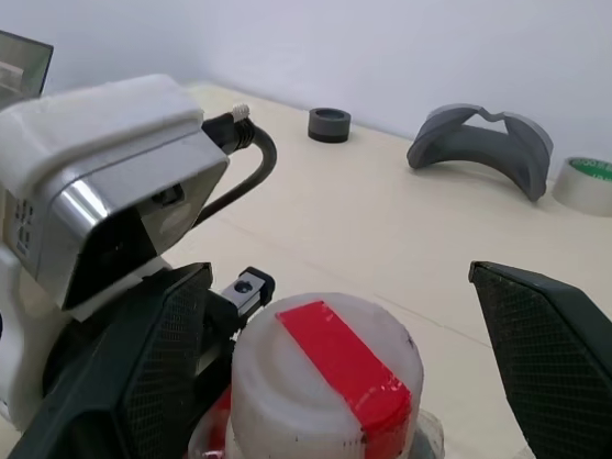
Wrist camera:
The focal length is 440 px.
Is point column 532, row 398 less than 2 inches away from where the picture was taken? nope
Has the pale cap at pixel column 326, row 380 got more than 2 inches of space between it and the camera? yep
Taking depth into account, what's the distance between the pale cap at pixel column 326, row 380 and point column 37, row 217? 2.5 inches
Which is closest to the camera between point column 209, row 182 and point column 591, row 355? point column 591, row 355
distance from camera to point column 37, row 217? 3.2 inches
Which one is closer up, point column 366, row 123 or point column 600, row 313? point column 600, row 313
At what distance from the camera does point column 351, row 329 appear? 3.8 inches
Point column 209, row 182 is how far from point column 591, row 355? 3.2 inches
